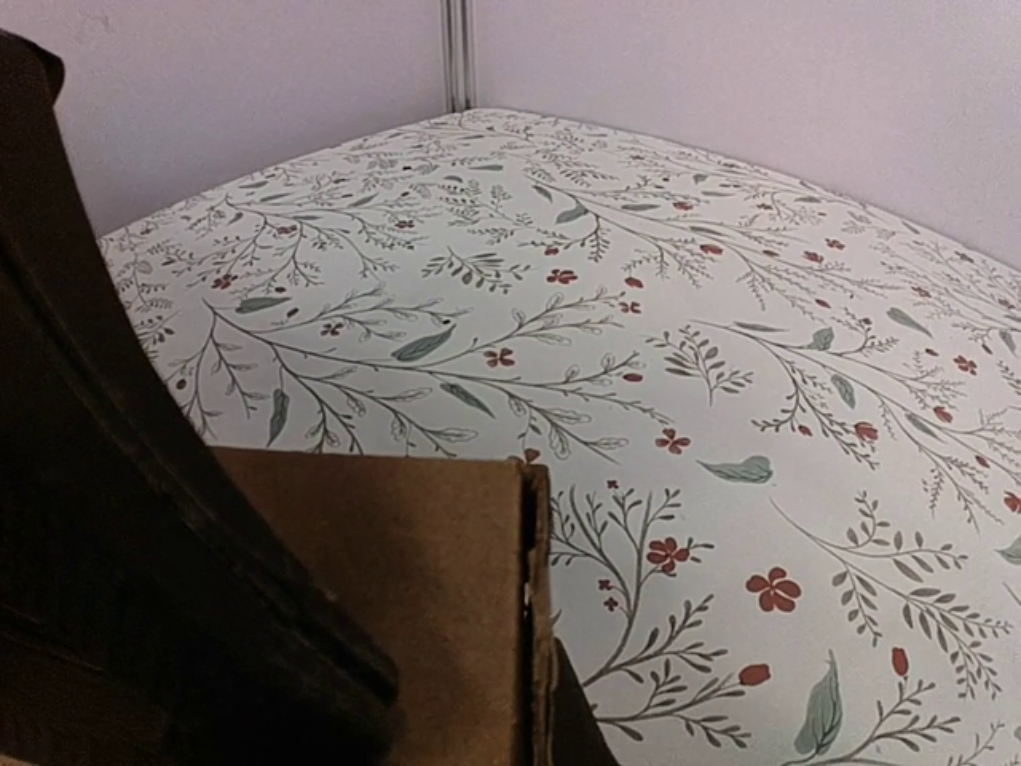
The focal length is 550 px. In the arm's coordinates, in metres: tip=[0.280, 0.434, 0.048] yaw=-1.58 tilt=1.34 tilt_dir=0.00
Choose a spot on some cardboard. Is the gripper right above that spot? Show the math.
Cardboard: pixel (431, 549)
Going straight down, the gripper lands at: (519, 660)
Offset right in the image ≈ -0.009 m
Offset up in the image ≈ -0.005 m (measured in the arm's xy plane; from this camera angle, the point appears above the landing spot)
Image right, in the arm's axes = (cos(yaw), sin(yaw)) = (cos(-1.58), sin(-1.58)) = (-0.009, -1.000)
Image up, in the arm's axes = (-sin(yaw), cos(yaw)) = (1.000, -0.009)
Move = offset right × image right + offset up × image up = -0.009 × (-0.009, -1.000) + (-0.005) × (1.000, -0.009) = (-0.005, 0.009) m
New position = tip + move = (0.280, 0.434) + (-0.005, 0.009) = (0.275, 0.443) m
Length of the move = √((-0.005)² + 0.009²) = 0.010 m
Lined up (within 0.02 m)? 0.010 < 0.02, so yes
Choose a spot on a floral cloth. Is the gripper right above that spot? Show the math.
Floral cloth: pixel (760, 374)
Going straight down, the gripper lands at: (519, 660)
Offset right in the image ≈ 0.107 m
Offset up in the image ≈ 0.137 m
Image right, in the arm's axes = (cos(yaw), sin(yaw)) = (cos(-1.58), sin(-1.58)) = (-0.009, -1.000)
Image up, in the arm's axes = (-sin(yaw), cos(yaw)) = (1.000, -0.009)
Move = offset right × image right + offset up × image up = 0.107 × (-0.009, -1.000) + 0.137 × (1.000, -0.009) = (0.136, -0.108) m
New position = tip + move = (0.280, 0.434) + (0.136, -0.108) = (0.416, 0.326) m
Length of the move = √(0.136² + (-0.108)²) = 0.174 m
Lined up (within 0.02 m)? 0.174 ≥ 0.02, so no
